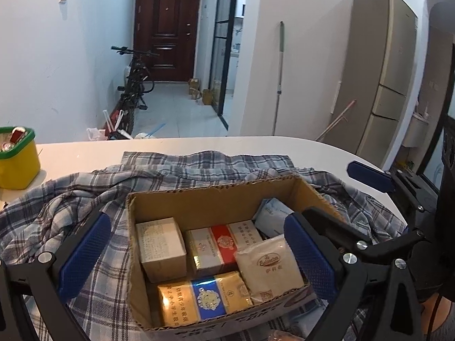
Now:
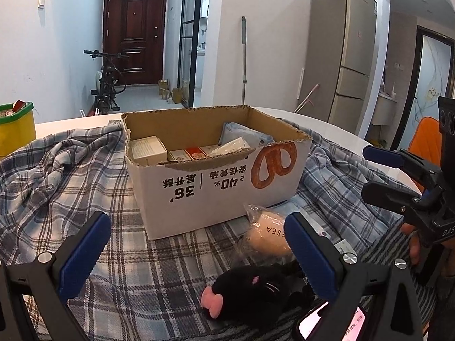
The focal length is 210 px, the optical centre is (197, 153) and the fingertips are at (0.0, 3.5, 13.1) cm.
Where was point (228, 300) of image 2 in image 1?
out of view
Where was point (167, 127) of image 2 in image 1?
[188, 206]
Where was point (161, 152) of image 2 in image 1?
[178, 255]
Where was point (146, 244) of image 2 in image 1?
out of view
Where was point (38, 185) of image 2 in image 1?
[36, 251]
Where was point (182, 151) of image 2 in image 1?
[206, 231]
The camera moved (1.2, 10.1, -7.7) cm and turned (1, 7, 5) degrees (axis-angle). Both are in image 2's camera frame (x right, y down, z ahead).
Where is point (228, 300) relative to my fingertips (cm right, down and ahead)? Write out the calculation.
Same point in image 1: out of view, so can't triangulate
Depth by eye ≈ 11.8 cm
Right of the camera ≈ 2.2 cm
Down from the camera ≈ 10.2 cm
Offset = (right, down, depth) − fingertips = (2.2, 10.2, 11.8) − (0.0, 3.5, 13.1) = (2.2, 6.7, -1.3) cm
Between the fingers? no
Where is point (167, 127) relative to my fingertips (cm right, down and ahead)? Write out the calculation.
Same point in image 1: (188, 206)
Lens distortion: small
Corrected for the turn = (188, 206) rotated by (-1, -7, -5) degrees = (167, 212)
Disparity in y = 212 − 127 = 85 px
Pixels from centre = 212 − 153 = 59 px
Depth = (focal length × move down − pixels from centre × move ahead) ÷ disparity = (210 × 10.1 − 59 × (-7.7)) ÷ 85 = (2121 − (-454.3)) ÷ 85 = 2575.3 ÷ 85 = 30.3 cm
Right of the camera = (x − centre x) × depth ÷ focal length = (167 − 197) × 30.3 ÷ 210 = -4.3 cm
Down from the camera = (y − centre y) × depth ÷ focal length = (127 − 153) × 30.3 ÷ 210 = -3.8 cm
Offset = (right, down, depth) − fingertips = (-4.3, -3.8, 30.3) − (0.0, 3.5, 13.1) = (-4.3, -7.3, 17.2) cm
Between the fingers? no
